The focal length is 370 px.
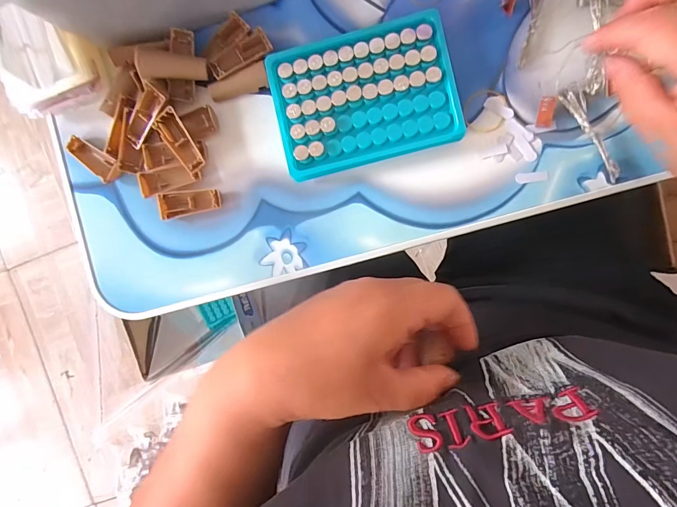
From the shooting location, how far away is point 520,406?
0.185 meters

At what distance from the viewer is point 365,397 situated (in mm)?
185

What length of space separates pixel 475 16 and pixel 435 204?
0.149m

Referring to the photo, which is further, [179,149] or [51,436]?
[51,436]

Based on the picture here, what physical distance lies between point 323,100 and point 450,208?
12.5 centimetres

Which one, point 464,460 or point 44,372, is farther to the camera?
point 44,372

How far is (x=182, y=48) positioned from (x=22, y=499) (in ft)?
4.747

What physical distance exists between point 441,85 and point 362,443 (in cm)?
24.2

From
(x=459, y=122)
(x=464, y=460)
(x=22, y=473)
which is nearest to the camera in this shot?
(x=464, y=460)

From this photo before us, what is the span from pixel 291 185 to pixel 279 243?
0.047 metres

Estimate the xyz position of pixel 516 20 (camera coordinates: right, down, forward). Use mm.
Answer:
(134, -176, 280)

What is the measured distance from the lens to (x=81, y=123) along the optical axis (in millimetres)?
321

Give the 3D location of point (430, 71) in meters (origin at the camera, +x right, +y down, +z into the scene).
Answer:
(0.066, -0.131, 0.267)

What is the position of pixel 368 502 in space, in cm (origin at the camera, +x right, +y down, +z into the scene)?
(1.3, 11.1, 16.5)

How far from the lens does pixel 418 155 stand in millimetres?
288

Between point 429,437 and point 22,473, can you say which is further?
point 22,473

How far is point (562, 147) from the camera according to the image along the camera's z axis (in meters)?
0.277

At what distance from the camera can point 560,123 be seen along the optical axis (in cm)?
27.6

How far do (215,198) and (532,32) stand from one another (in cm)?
27.1

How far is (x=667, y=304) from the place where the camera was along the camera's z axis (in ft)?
1.039

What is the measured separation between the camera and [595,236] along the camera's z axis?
14.02 inches

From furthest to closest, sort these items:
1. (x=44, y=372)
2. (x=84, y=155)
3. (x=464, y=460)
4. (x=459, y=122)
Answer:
(x=44, y=372) → (x=84, y=155) → (x=459, y=122) → (x=464, y=460)

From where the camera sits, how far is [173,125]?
293 mm
